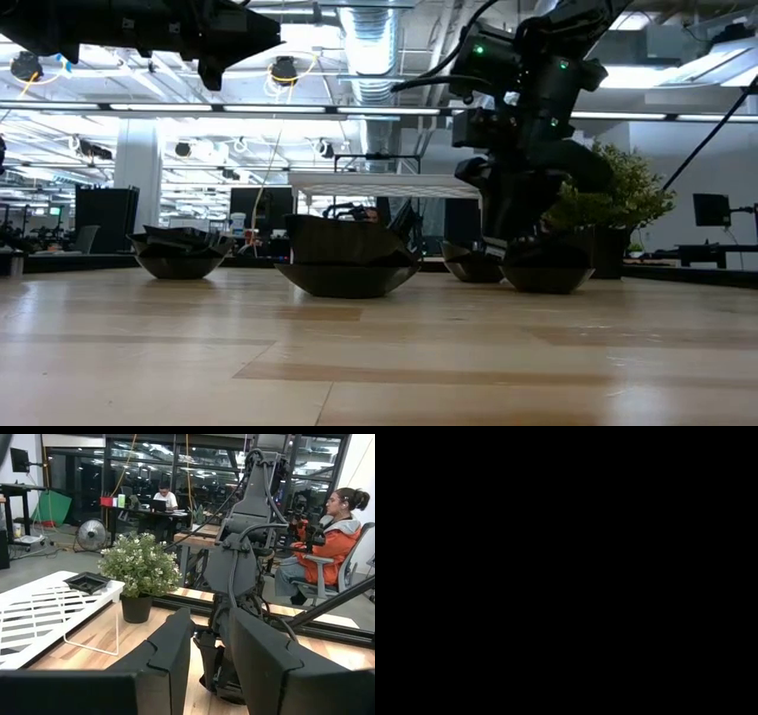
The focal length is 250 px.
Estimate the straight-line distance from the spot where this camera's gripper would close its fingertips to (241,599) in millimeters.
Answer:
243

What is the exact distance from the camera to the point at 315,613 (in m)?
0.622

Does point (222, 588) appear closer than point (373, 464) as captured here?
Yes

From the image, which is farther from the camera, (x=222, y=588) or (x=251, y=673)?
(x=222, y=588)

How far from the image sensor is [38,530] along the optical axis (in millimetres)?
4008

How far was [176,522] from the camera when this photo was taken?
12.079 ft

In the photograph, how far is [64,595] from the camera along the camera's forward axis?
394mm

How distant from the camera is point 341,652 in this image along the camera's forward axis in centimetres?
58.0

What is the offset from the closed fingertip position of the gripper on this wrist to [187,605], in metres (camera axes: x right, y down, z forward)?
(-0.012, 0.068, 0.597)

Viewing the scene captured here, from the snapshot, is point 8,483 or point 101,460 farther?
point 101,460

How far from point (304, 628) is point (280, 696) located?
2.141ft

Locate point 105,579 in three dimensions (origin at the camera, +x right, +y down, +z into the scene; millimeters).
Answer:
(-145, 9, 447)

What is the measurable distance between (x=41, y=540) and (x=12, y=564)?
672 millimetres

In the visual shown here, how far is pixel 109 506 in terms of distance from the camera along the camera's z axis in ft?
12.390

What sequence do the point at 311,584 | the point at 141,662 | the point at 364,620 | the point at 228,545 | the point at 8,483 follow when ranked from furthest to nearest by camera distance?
the point at 8,483, the point at 364,620, the point at 311,584, the point at 228,545, the point at 141,662

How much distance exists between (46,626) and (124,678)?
325 mm

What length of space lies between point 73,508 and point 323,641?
4660 mm

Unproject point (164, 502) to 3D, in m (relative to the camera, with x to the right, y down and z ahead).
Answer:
(-0.321, -1.007, 3.543)

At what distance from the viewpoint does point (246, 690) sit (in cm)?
8.5

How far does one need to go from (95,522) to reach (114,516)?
38.0 cm

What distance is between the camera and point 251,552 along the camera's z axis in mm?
329

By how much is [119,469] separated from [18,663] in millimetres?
4410

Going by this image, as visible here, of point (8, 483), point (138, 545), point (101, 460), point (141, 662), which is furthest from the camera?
point (101, 460)

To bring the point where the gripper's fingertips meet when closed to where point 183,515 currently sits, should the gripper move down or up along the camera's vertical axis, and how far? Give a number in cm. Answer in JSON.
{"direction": "up", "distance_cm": 81.4}

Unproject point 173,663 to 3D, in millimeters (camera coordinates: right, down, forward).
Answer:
(-3, 22, 62)

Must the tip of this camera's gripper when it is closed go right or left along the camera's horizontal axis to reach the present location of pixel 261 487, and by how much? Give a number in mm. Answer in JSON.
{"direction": "right", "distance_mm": 94}

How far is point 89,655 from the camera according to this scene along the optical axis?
485 mm
